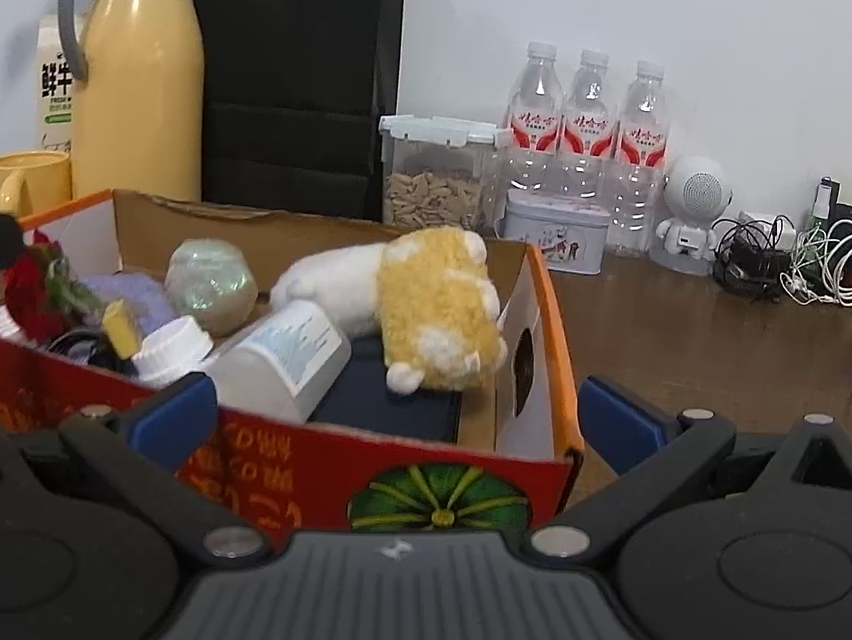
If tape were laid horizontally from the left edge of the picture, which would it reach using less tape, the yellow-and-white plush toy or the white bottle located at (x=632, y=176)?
the yellow-and-white plush toy
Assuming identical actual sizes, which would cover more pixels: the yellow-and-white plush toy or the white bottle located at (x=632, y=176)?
the yellow-and-white plush toy
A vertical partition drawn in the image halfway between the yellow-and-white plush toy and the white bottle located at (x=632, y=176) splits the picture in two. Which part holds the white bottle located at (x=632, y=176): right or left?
right
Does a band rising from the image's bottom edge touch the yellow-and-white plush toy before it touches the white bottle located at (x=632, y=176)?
yes
